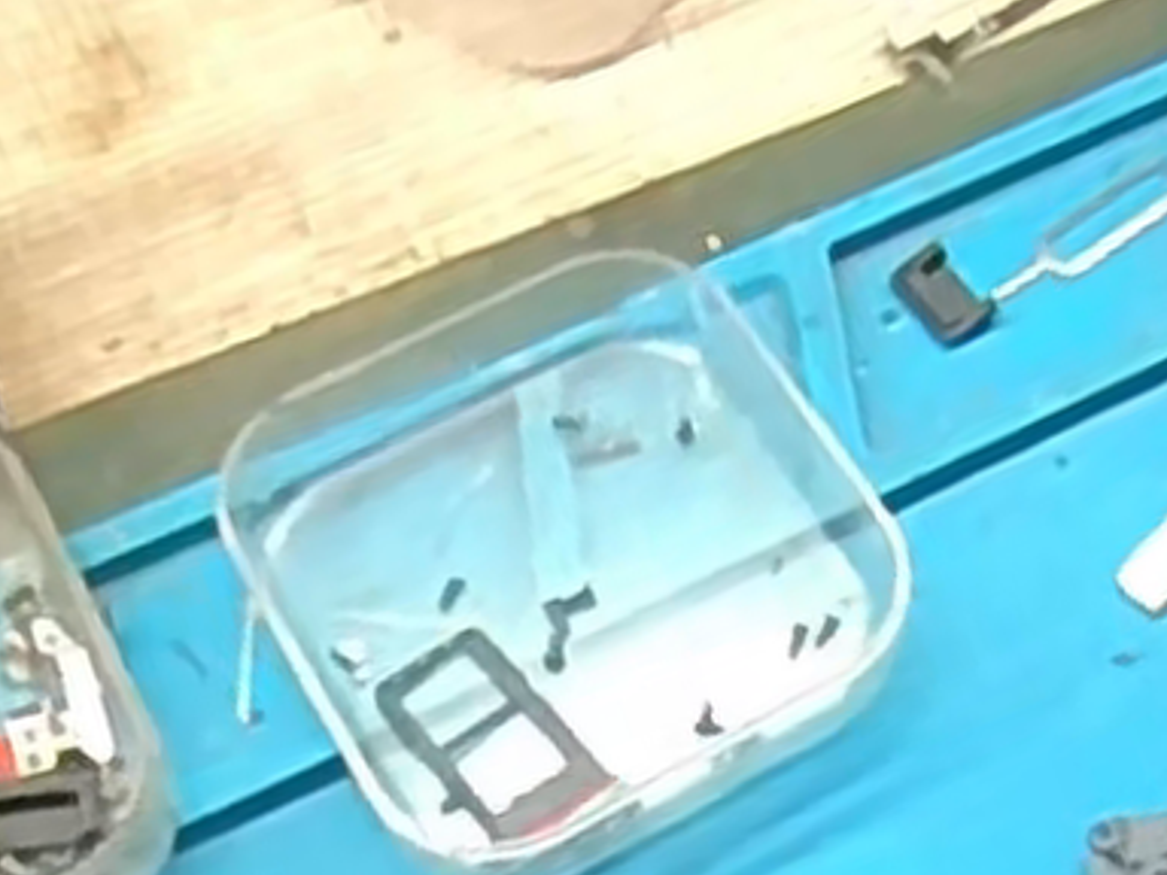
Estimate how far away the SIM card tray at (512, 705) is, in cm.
23.3
